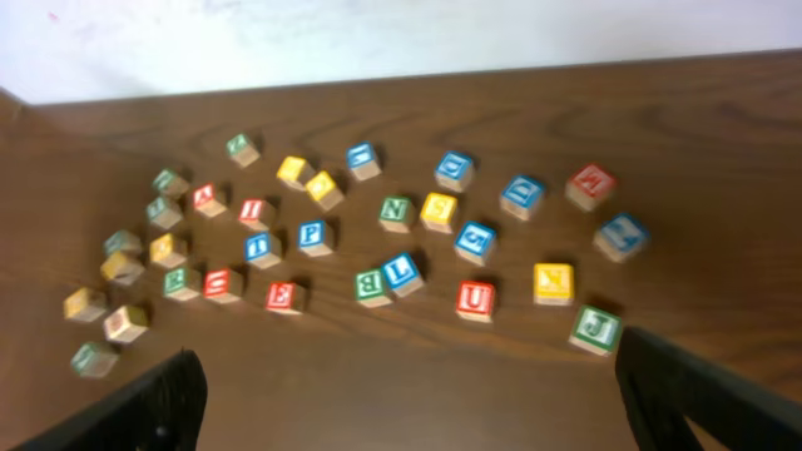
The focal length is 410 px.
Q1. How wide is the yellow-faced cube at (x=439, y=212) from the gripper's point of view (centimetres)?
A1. 3.3 centimetres

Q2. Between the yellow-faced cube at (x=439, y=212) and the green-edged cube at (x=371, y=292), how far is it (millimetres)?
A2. 107 millimetres

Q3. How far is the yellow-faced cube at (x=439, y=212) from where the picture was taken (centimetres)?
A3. 42.1 centimetres

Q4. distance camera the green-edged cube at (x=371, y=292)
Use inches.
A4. 16.0 inches

